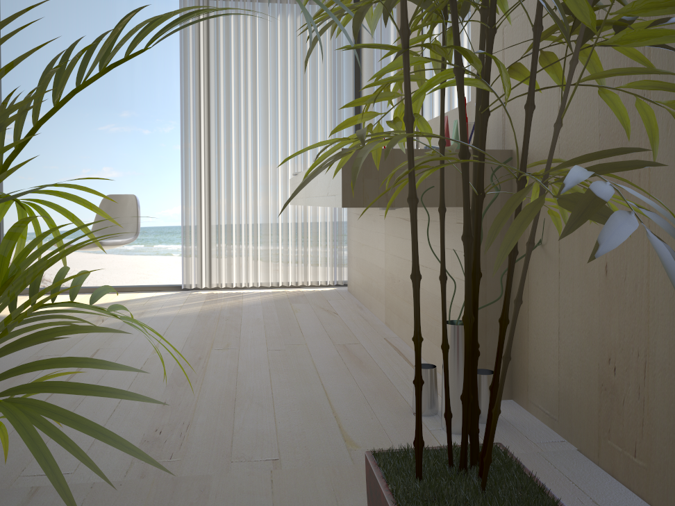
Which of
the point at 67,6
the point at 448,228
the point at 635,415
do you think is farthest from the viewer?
the point at 67,6

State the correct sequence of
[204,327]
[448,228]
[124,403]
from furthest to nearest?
1. [204,327]
2. [448,228]
3. [124,403]

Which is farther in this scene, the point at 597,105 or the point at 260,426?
the point at 260,426

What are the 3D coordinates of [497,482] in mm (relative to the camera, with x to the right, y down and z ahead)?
(195, 278, 764)

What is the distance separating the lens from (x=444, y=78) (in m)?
0.76

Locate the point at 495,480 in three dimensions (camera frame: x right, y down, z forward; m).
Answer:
(0.20, 0.28, 0.78)

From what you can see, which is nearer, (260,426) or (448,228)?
(260,426)

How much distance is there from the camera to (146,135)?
45.9 feet

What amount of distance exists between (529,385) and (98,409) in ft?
4.18

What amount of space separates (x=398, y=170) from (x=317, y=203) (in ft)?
2.33

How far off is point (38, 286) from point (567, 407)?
1316 mm

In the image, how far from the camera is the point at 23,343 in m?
0.60

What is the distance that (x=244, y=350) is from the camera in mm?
2595

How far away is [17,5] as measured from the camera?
12.8m

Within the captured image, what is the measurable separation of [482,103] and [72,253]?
46.9ft

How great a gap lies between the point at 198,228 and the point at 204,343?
64.2 inches

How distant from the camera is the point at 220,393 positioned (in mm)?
2020

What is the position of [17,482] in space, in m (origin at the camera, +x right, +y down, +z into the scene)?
(-0.70, 0.50, 1.39)

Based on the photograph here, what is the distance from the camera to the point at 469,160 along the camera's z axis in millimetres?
716

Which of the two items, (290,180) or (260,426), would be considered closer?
(260,426)

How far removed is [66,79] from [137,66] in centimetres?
1446

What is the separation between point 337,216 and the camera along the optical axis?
436cm

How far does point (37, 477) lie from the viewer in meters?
1.42
